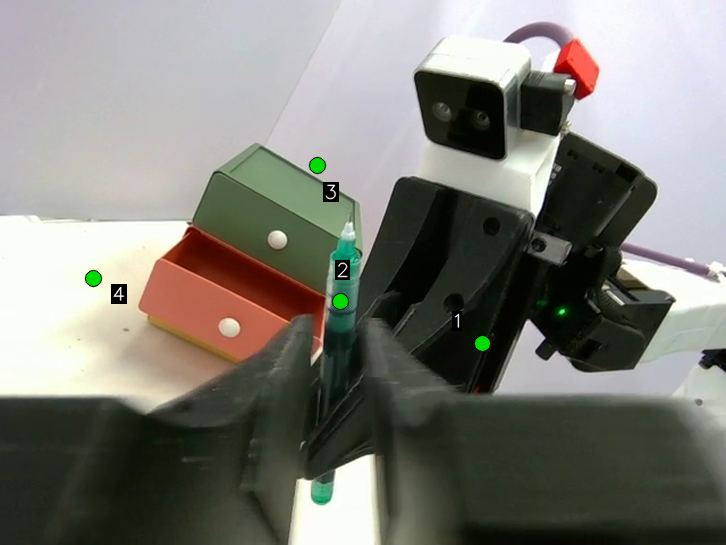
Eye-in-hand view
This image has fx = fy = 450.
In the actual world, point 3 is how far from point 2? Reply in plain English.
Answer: The distance is about 31.5 inches.
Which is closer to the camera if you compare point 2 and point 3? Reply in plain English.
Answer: The nearer one is point 2.
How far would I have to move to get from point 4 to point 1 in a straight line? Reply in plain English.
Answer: 21.4 inches or so.
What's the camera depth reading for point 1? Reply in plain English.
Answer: About 7.3 inches.
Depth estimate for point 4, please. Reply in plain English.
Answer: Somewhere near 22.3 inches.
